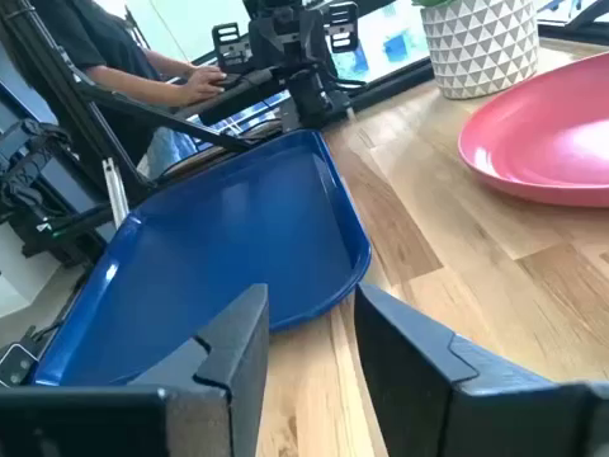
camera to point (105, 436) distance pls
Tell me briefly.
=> Roughly 3.4 cm from the viewpoint.
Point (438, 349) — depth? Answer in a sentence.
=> I'd estimate 7.1 cm.
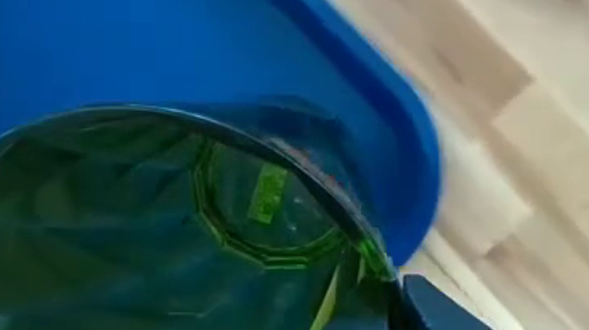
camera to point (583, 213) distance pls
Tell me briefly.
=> Roughly 24.5 cm from the viewpoint.
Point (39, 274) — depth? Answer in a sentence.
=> I'd estimate 12.8 cm.
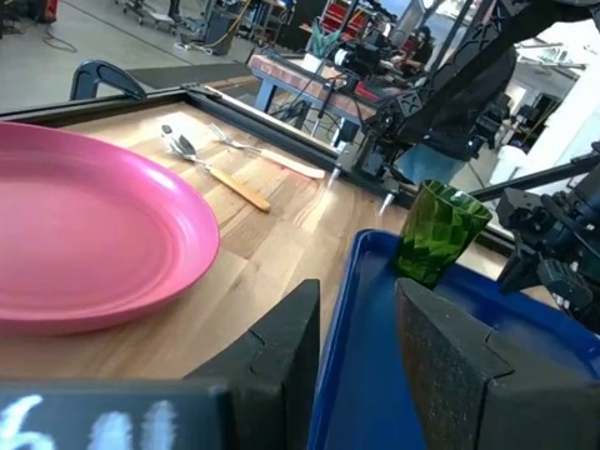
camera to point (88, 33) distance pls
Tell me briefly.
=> Roughly 418.0 cm from the viewpoint.
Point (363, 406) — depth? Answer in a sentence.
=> I'd estimate 30.0 cm.
